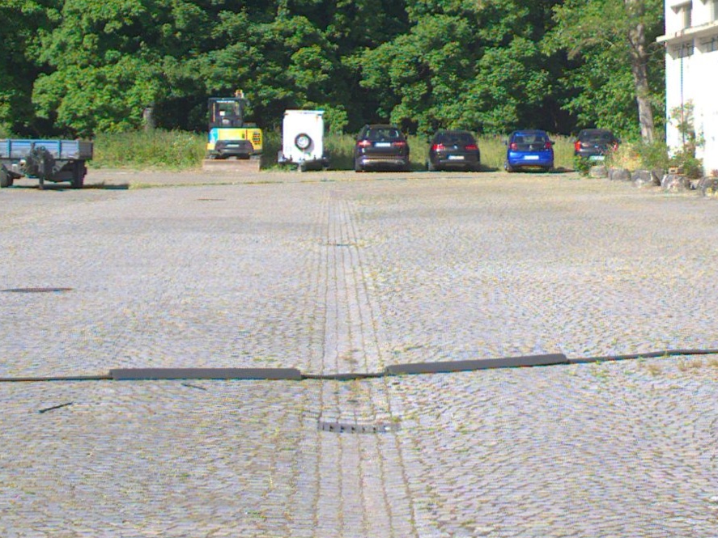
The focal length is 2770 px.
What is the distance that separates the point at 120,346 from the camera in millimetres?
19533

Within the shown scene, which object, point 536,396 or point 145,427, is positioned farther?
point 536,396

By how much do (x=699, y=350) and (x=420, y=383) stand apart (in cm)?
223

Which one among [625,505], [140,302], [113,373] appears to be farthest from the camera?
[140,302]

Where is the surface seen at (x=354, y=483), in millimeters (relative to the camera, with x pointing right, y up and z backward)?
(-17, -963, -12590)

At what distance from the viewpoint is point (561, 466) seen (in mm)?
12818

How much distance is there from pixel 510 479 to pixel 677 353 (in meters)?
5.94

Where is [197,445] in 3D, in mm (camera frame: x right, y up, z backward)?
(-800, -867, -13789)

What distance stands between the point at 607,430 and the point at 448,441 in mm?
834

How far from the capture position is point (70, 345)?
64.1 feet

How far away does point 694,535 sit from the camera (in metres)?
10.4

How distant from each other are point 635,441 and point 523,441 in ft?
1.95

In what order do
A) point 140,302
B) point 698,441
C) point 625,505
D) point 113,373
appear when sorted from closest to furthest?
point 625,505 → point 698,441 → point 113,373 → point 140,302

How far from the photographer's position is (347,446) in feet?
45.9

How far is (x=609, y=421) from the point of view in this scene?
47.9ft

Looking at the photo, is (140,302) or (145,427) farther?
(140,302)

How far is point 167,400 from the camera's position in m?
16.0

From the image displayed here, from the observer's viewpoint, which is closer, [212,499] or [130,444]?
[212,499]

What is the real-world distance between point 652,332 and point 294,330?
3.09 meters

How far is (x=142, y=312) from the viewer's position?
23014mm

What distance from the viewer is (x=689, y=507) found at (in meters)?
11.2

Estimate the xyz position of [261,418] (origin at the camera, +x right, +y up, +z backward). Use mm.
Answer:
(-537, -814, -15262)

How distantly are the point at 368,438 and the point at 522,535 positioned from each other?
13.0 ft
